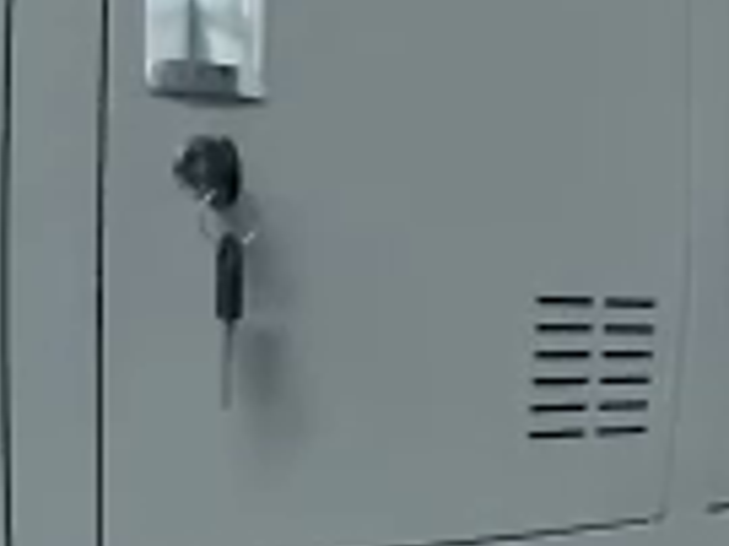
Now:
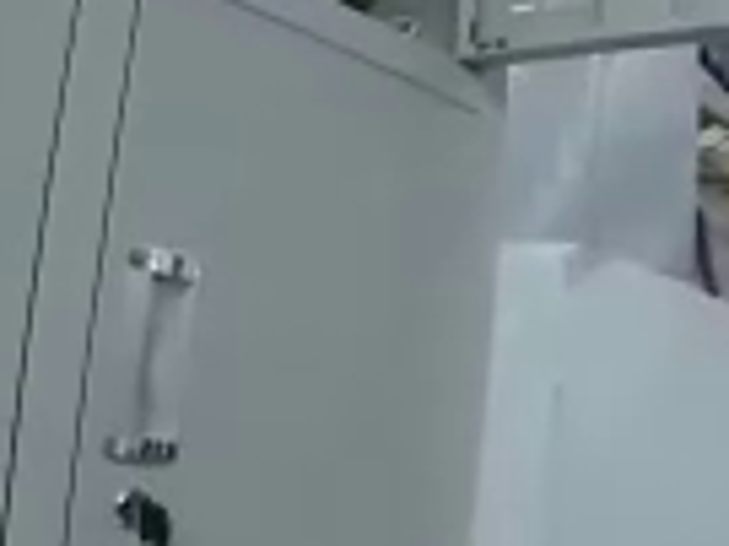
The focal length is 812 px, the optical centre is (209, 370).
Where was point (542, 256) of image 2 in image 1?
out of view
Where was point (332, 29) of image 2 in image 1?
out of view
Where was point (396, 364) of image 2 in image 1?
out of view
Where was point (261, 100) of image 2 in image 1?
out of view
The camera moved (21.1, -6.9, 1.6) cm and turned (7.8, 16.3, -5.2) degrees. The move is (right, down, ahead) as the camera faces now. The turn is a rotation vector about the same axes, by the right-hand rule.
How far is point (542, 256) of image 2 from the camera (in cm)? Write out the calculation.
In image 1: out of view, so can't triangulate
Depth by eye: about 52.6 cm
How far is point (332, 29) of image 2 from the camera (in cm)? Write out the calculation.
In image 1: out of view, so can't triangulate
Depth by eye: about 46.6 cm
